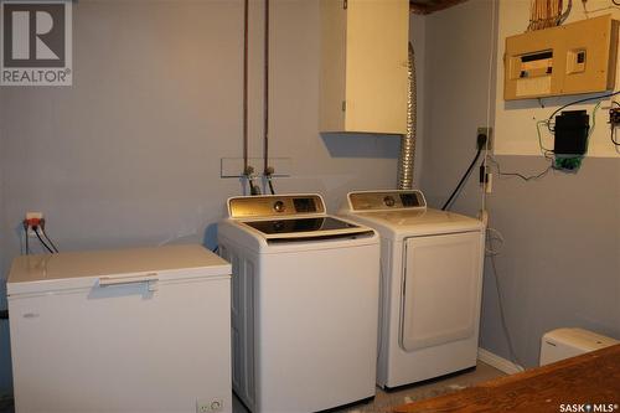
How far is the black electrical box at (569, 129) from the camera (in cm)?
260.2
